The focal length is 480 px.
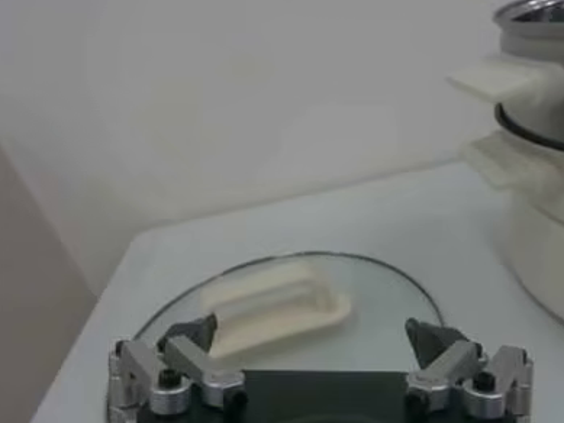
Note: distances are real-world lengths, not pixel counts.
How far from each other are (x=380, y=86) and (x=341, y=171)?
0.125 metres

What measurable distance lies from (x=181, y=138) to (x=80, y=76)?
0.148 m

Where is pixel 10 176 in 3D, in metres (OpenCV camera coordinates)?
(-0.379, -0.050, 0.674)

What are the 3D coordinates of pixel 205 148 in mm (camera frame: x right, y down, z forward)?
(-104, -85, 650)

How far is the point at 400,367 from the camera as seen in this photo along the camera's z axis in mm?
352

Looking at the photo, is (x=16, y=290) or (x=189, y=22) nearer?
(x=189, y=22)

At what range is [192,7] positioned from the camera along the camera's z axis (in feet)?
1.891

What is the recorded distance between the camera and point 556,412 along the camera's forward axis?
290 millimetres

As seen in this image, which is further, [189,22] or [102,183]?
[102,183]

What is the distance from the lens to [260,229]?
60.3 cm

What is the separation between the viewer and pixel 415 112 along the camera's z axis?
62.5 cm

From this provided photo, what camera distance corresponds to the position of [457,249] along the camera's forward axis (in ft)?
1.531

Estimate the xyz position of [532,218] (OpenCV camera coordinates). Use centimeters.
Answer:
(18.3, 0.5, 34.0)

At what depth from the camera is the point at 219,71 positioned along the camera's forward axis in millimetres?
607

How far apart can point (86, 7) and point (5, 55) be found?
0.410ft

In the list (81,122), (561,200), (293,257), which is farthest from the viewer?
(81,122)

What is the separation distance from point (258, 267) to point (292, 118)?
0.720ft

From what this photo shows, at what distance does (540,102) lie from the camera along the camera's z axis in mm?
267

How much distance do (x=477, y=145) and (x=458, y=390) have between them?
252 millimetres

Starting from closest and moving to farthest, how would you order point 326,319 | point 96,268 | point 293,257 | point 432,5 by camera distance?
point 326,319 → point 293,257 → point 432,5 → point 96,268

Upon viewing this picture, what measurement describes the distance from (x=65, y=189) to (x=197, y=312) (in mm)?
333

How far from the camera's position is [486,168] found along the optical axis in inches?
12.64

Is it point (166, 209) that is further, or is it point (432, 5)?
point (166, 209)
